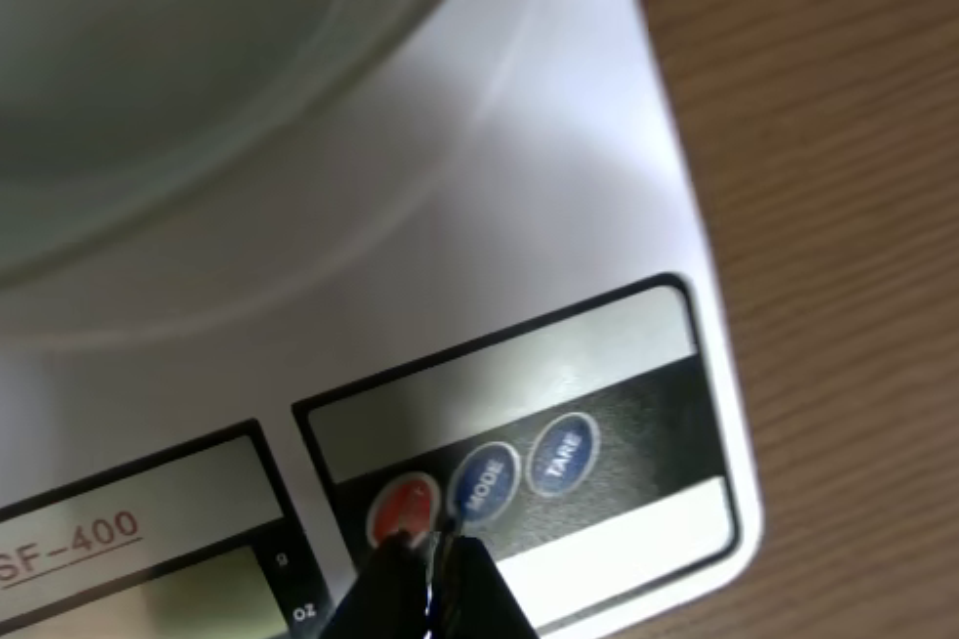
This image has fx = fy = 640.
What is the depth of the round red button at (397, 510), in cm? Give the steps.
True size ≈ 1.1 cm
Edges: (370, 510), (438, 510)
Size in the image = 438 - 370 = 68 px
Depth = focal length * true size / size in the image = 640 * 1.1 / 68 = 10.4 cm
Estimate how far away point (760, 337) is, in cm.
13.2
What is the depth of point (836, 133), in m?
0.131
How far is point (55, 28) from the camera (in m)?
0.088
